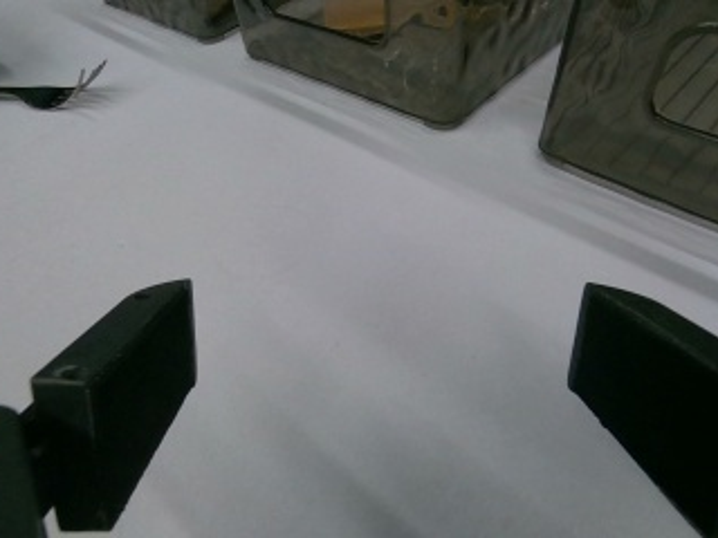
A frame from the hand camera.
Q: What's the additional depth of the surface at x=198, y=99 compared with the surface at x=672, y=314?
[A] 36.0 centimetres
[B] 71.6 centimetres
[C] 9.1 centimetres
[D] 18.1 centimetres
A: [D]
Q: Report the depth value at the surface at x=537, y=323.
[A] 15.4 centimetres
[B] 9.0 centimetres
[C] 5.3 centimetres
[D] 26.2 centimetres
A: [A]
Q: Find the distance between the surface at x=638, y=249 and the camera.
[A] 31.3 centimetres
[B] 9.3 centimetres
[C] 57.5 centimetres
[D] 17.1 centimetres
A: [D]
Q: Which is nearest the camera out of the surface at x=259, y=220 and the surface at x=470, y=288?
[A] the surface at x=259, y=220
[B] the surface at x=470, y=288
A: [B]
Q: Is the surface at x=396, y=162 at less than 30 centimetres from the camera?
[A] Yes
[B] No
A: [A]
